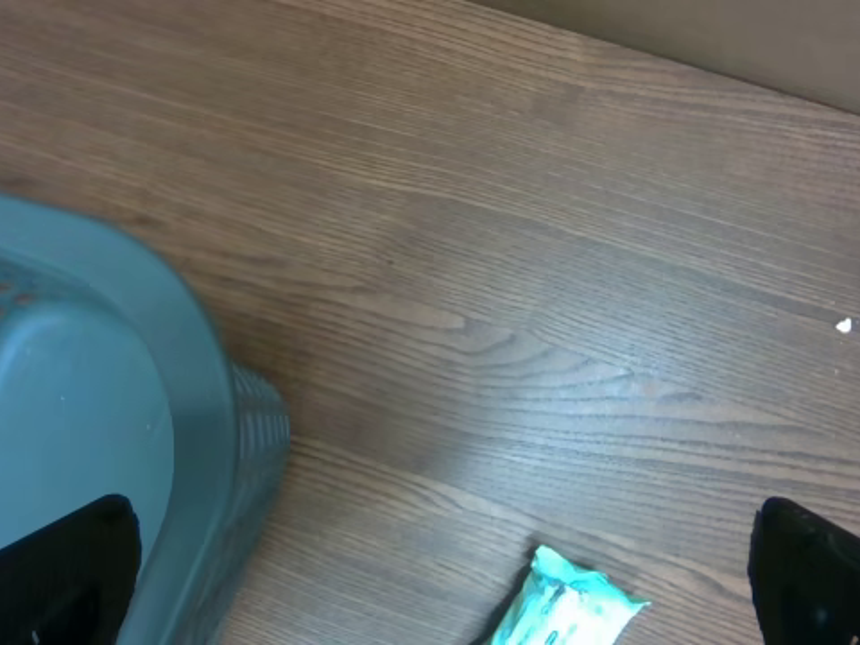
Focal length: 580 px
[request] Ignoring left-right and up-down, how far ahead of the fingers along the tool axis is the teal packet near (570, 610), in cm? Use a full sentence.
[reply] Along where the gripper points, the separation between its tips and the teal packet near (570, 610) is 19.2 cm.
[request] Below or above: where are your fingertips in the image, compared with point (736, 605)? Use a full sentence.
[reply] In the image, the fingertips are above point (736, 605).
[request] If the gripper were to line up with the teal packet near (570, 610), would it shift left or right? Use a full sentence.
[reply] To line up with the teal packet near (570, 610), the gripper must shift right.
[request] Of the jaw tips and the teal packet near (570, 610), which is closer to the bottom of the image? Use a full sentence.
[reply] The teal packet near (570, 610) is nearer the bottom of the image than the jaw tips.
